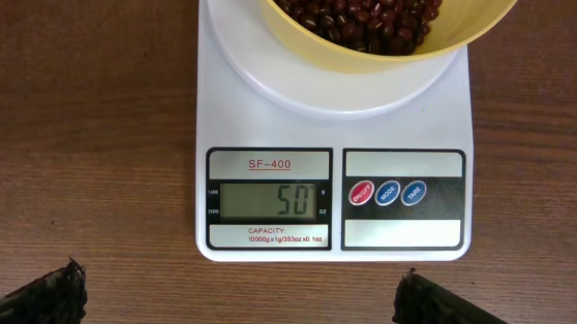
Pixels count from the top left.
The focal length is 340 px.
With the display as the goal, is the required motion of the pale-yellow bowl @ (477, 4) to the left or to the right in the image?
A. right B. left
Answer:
B
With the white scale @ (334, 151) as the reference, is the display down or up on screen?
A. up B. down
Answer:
B
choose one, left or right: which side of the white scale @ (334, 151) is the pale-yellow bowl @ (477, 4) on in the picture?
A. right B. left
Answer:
A
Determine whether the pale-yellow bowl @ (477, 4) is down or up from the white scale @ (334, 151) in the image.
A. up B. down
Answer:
A
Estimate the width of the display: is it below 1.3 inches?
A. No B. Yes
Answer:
B
